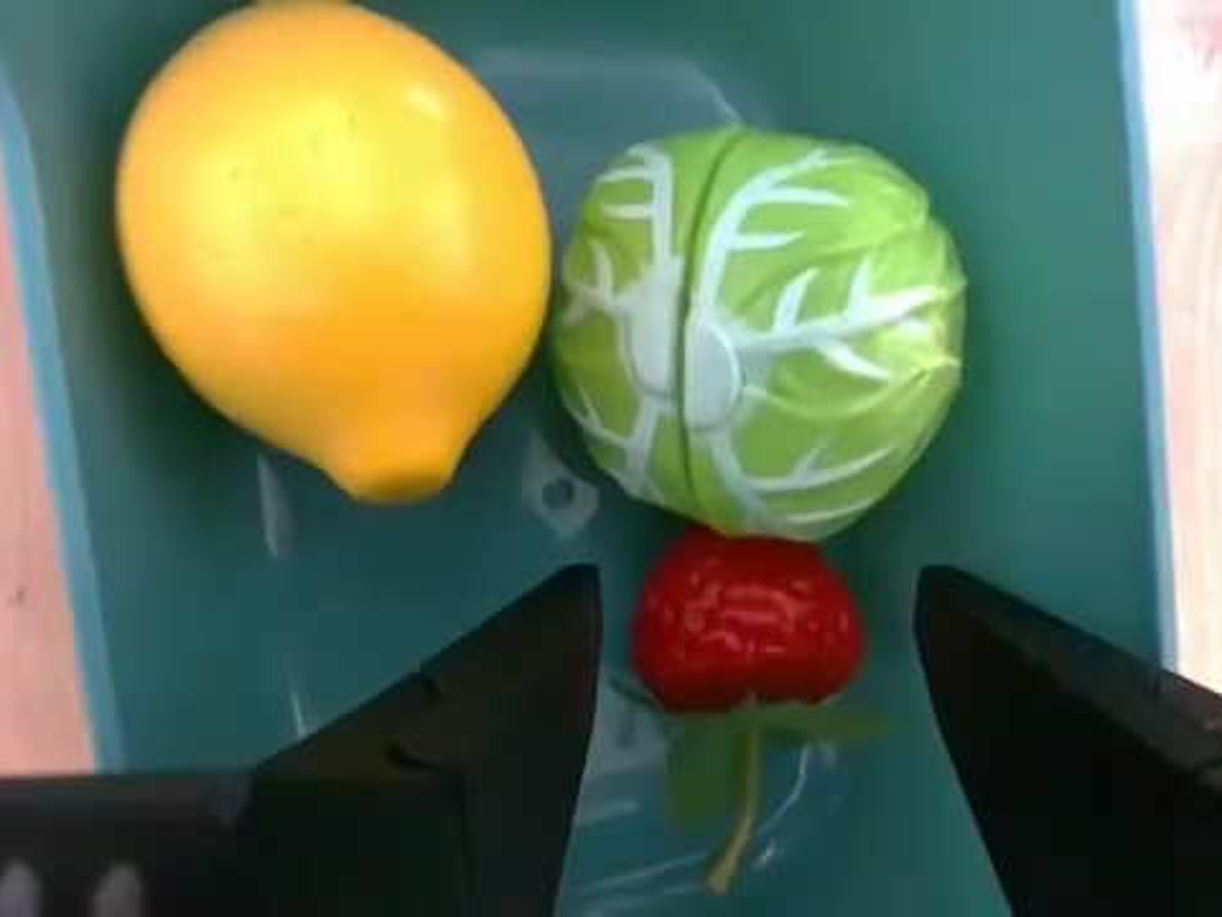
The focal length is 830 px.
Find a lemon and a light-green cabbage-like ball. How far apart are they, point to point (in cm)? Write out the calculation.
Lemon: pixel (332, 202), depth: about 7.8 cm
Light-green cabbage-like ball: pixel (754, 327), depth: about 9.1 cm
Gap across the image: about 4.2 cm
Depth gap = 9.1 - 7.8 = 1.3 cm
Straight-line distance = sqrt(gap across the image^2 + depth gap^2) = sqrt(4.2^2 + 1.3^2) = 4.4 cm
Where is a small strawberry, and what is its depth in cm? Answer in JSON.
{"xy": [749, 640], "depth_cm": 10.7}
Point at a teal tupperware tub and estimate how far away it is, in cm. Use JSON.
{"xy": [268, 594], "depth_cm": 10.9}
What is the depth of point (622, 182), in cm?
10.0
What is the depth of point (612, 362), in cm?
9.8
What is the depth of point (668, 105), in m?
0.123
